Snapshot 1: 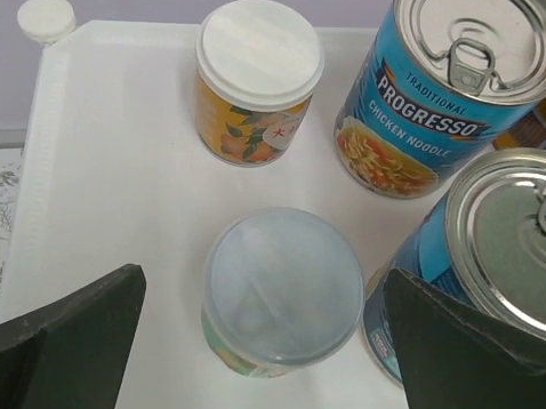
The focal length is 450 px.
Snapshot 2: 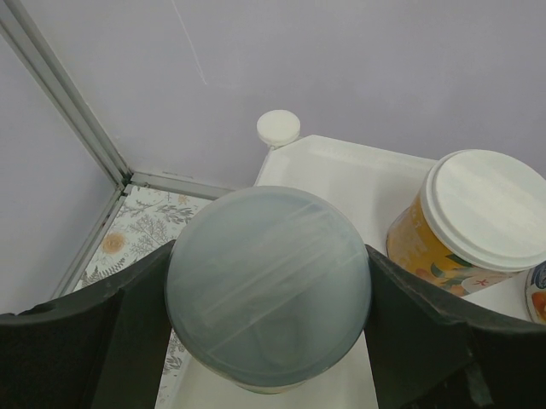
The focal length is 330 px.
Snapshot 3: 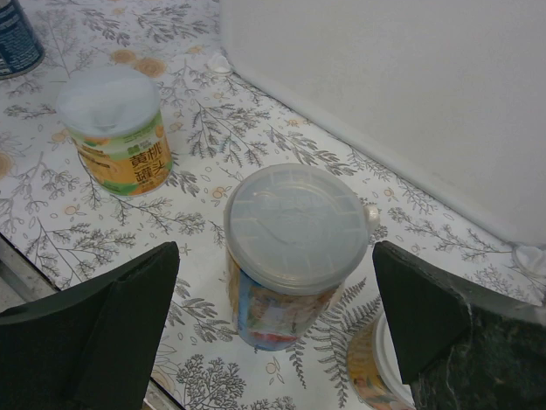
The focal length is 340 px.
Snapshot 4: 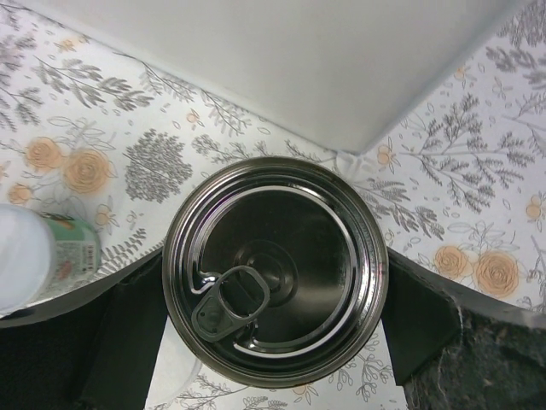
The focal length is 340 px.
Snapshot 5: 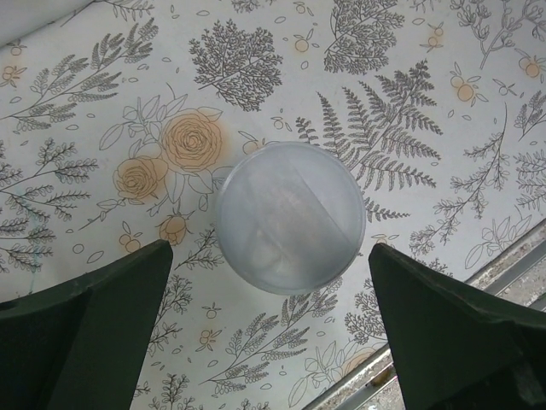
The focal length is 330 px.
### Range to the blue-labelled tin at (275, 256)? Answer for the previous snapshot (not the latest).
Approximately 0.120 meters.

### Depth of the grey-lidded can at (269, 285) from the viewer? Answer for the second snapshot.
Approximately 0.107 meters.

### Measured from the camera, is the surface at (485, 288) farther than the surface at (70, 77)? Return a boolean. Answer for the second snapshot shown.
False

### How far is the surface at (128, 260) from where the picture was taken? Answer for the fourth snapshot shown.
Approximately 0.274 meters.

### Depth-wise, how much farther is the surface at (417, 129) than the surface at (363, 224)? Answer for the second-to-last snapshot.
Approximately 0.179 meters.

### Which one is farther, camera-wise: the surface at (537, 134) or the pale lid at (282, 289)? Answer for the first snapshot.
The surface at (537, 134).

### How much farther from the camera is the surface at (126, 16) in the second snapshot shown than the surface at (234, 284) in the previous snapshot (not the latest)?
0.260 meters.

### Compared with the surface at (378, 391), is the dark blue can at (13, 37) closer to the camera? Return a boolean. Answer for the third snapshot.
False

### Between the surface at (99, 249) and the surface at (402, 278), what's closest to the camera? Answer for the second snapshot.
The surface at (402, 278).

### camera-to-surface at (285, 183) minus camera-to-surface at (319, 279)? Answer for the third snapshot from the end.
Approximately 0.025 meters.

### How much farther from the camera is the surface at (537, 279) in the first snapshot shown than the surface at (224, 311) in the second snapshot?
0.053 meters.

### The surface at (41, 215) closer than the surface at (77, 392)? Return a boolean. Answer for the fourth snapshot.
False

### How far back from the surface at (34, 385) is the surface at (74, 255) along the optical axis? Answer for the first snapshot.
Approximately 0.156 meters.

